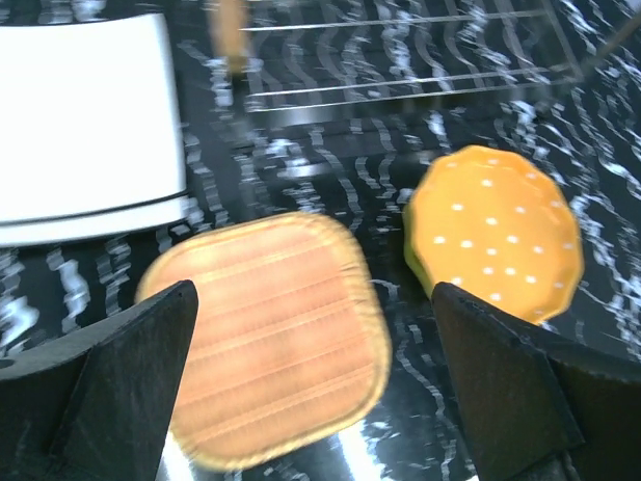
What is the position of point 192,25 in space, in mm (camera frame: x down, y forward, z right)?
(-258, 485, -153)

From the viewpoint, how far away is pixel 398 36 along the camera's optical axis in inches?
20.52

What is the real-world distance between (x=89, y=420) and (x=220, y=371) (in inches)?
11.18

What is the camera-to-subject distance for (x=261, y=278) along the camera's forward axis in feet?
1.251

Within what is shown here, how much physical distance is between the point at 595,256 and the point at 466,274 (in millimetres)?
186

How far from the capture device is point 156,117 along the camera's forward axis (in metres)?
0.411

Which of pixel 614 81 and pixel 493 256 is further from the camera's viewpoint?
pixel 614 81

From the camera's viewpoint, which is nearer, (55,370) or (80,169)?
(55,370)

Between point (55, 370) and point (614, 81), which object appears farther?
point (614, 81)

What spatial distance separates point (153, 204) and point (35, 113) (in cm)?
14.7

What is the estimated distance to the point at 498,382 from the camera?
0.333 ft

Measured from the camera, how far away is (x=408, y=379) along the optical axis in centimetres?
39.9

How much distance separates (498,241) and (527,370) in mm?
369

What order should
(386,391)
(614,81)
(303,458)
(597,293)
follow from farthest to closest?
(614,81) → (597,293) → (386,391) → (303,458)

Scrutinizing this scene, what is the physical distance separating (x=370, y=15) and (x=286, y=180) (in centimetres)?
26.4

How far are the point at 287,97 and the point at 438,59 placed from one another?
20.8cm

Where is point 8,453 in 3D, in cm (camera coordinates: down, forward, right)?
(3.3, 6.2, -4.8)

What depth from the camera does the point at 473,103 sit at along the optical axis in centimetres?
50.7

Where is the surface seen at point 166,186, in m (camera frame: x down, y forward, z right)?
(-0.052, 0.390, -0.148)

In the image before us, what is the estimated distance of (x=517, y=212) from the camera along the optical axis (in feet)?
1.448

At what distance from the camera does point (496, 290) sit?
409 millimetres

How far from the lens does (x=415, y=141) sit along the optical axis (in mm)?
479

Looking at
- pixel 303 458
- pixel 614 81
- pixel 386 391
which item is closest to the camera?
pixel 303 458
